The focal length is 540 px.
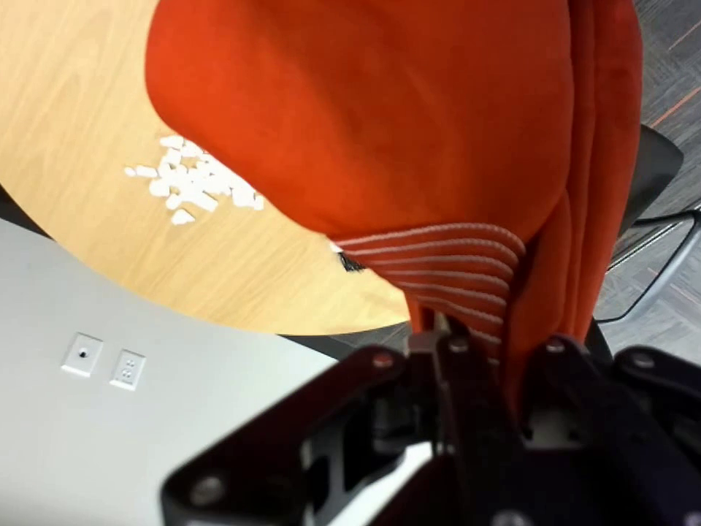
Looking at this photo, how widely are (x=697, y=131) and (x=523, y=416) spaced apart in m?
1.909

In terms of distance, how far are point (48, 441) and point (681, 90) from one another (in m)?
2.034

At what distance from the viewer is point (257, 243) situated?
92.1 centimetres

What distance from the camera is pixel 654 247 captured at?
6.136 ft

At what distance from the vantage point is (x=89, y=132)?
2.556 feet

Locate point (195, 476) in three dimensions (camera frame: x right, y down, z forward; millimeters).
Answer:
(-25, 34, 87)

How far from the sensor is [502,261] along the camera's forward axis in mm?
143

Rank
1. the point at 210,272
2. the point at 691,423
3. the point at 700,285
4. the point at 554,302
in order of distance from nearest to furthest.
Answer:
1. the point at 691,423
2. the point at 554,302
3. the point at 210,272
4. the point at 700,285

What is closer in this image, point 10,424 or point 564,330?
point 564,330

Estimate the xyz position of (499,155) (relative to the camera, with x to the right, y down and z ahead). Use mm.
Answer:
(41, -29, 144)

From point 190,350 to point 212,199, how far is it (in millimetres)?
1051

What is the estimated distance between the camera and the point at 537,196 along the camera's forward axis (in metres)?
0.143

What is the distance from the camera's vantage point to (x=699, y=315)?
7.252ft

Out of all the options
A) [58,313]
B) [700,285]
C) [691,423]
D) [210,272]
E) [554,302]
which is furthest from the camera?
[700,285]

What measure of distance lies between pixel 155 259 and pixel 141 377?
82.8cm

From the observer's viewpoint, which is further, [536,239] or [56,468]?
[56,468]

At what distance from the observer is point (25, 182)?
0.845m

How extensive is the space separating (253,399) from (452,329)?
179.7 centimetres

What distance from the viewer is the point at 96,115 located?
0.760 m

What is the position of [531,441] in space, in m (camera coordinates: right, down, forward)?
(0.043, 0.043, 0.125)

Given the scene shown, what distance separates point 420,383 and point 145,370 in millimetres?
1699

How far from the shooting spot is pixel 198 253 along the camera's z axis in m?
0.940

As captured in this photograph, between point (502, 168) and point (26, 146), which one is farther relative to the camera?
point (26, 146)
